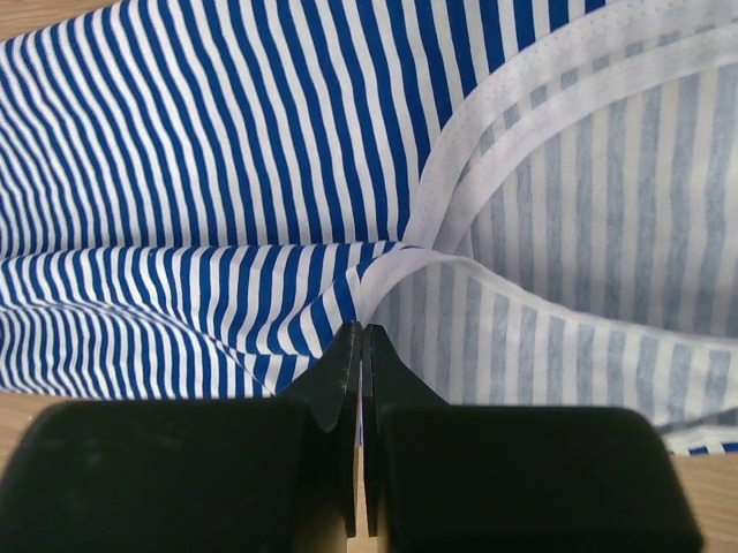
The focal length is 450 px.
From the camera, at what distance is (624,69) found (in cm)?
13.6

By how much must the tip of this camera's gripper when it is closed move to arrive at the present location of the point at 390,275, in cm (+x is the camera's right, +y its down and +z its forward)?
(1.0, -1.8, 1.1)

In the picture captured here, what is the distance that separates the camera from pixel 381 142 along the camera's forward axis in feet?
0.550

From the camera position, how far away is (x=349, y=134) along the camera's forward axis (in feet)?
0.559

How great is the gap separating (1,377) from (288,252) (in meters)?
0.244

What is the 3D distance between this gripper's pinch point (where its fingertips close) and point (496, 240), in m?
0.060

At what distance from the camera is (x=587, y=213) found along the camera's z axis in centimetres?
15.2

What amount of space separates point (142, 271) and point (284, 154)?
0.091 meters

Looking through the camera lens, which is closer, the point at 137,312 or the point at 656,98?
the point at 656,98

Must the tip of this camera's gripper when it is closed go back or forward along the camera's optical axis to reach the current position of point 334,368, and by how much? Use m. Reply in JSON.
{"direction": "back", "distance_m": 0.051}

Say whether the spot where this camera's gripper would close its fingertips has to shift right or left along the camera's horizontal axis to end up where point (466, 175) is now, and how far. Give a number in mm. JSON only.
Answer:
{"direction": "right", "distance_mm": 37}

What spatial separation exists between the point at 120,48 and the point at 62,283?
122 millimetres

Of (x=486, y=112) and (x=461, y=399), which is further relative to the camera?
(x=461, y=399)

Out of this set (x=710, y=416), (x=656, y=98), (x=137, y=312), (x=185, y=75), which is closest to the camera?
(x=656, y=98)

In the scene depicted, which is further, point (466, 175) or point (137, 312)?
point (137, 312)

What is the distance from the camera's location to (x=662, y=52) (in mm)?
132

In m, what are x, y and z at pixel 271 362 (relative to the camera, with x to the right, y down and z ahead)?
(-0.046, 0.040, 0.209)

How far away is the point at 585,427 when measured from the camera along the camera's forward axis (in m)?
0.033

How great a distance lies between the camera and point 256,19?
16.4 centimetres

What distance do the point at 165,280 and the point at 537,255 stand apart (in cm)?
16.1

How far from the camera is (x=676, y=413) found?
0.160m

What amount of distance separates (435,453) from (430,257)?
13.4 centimetres

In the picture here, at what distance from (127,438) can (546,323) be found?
0.160m

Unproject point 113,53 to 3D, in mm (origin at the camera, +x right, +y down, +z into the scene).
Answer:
(-107, -93, 186)

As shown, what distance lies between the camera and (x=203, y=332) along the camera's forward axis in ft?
0.705

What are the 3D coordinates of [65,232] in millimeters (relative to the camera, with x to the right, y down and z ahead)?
(-159, -23, 232)

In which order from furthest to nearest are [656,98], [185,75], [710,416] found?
[185,75] → [710,416] → [656,98]
